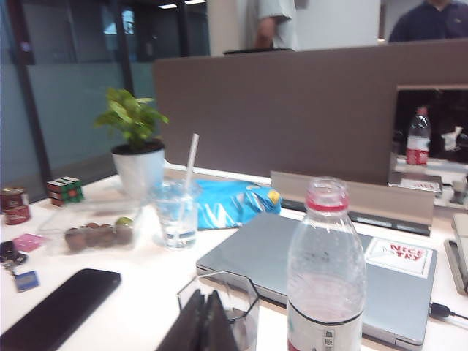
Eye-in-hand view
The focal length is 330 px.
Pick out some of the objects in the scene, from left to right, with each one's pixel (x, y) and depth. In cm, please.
1. small red can: [11, 197]; 73.8 cm
2. small red can: [20, 214]; 75.4 cm
3. black smartphone: [49, 324]; 43.3 cm
4. rubik's cube: [61, 191]; 81.5 cm
5. clear plastic fruit container: [85, 227]; 67.2 cm
6. potted green plant: [139, 162]; 81.7 cm
7. glass cup: [176, 208]; 57.5 cm
8. white straw: [195, 137]; 63.8 cm
9. blue plastic package: [234, 203]; 73.4 cm
10. glass cup: [240, 298]; 35.5 cm
11. clear plastic bottle: [327, 278]; 24.9 cm
12. gray laptop: [398, 303]; 42.3 cm
13. clear plastic bottle: [419, 131]; 68.4 cm

